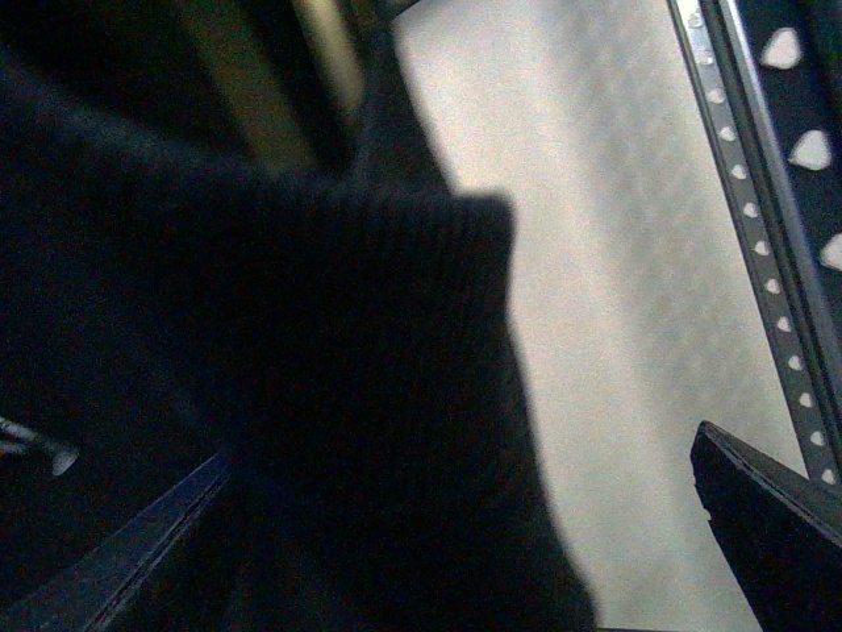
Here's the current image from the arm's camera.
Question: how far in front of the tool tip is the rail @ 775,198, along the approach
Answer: Still 18.7 cm.

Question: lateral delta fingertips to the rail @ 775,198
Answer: 17.3 cm right to line up with the rail @ 775,198.

